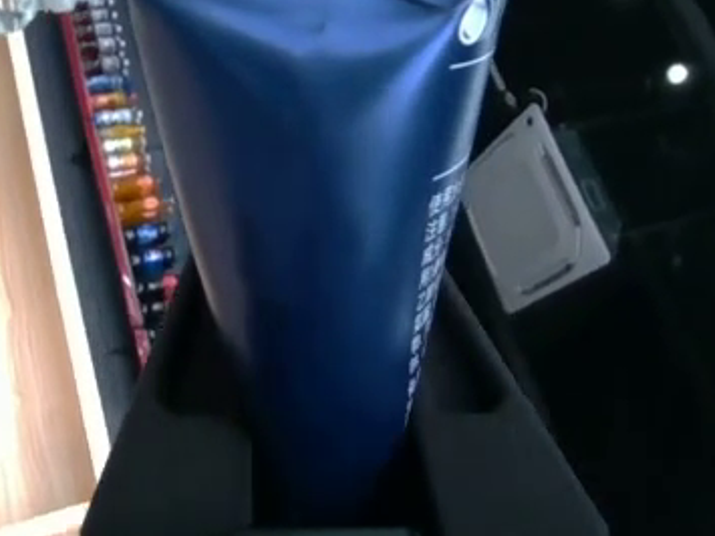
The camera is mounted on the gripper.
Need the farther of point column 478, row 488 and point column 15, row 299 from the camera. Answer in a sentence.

Point column 15, row 299 is more distant.

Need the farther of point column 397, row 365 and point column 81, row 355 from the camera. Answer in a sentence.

Point column 81, row 355 is more distant.

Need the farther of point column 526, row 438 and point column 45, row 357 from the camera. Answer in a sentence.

Point column 45, row 357 is more distant.

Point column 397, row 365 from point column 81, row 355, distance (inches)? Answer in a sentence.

The distance is about 25.8 inches.

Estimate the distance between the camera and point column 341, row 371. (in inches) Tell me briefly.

Roughly 2.7 inches.

